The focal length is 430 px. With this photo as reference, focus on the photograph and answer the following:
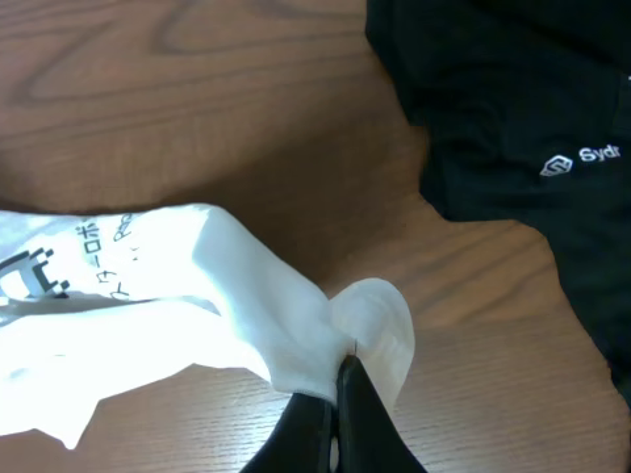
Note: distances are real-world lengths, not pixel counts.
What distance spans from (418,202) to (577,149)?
4.18 inches

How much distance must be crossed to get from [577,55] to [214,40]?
0.263m

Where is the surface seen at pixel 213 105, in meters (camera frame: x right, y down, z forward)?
(-0.081, -0.104, 0.343)

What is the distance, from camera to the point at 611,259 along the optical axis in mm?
266

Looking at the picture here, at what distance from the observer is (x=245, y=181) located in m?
0.336

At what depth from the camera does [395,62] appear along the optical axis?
298mm

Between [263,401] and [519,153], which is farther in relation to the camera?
[263,401]

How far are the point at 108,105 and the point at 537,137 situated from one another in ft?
1.088

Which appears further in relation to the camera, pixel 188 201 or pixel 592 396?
pixel 188 201

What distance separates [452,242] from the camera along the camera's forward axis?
302mm

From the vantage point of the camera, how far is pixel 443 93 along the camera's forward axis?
281 millimetres

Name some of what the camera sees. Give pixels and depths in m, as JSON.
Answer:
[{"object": "black garment", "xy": [602, 172], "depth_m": 0.251}]

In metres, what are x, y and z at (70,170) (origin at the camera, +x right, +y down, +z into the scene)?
(-0.207, -0.056, 0.369)

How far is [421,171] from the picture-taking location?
1.009 feet

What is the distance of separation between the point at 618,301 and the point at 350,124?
0.724ft

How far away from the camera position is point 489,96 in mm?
267

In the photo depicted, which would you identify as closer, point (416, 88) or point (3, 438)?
point (416, 88)

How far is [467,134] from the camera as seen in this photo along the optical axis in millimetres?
275
